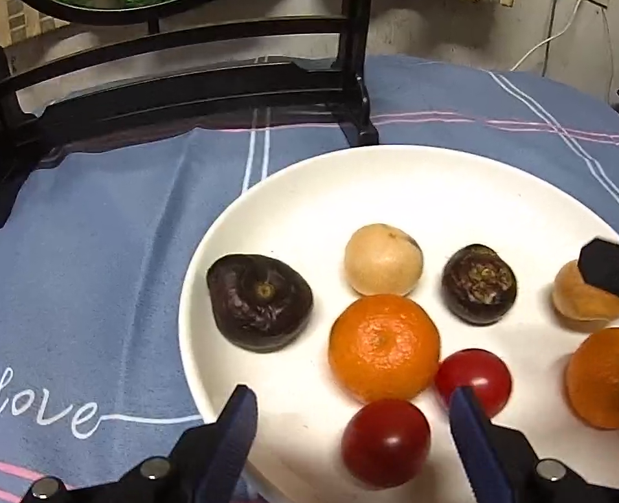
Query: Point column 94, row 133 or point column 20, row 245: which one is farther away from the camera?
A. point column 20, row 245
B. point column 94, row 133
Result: B. point column 94, row 133
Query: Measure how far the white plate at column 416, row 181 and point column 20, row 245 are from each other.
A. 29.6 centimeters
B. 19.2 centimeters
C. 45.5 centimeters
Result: A. 29.6 centimeters
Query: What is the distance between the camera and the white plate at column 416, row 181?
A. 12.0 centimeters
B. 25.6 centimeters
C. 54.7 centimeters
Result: B. 25.6 centimeters
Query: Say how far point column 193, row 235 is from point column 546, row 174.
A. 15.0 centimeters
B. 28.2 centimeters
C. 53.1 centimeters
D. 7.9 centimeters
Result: B. 28.2 centimeters
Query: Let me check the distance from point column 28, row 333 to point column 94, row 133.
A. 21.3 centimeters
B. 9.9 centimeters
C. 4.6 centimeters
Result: A. 21.3 centimeters
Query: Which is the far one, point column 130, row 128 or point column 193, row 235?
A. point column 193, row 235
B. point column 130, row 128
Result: B. point column 130, row 128
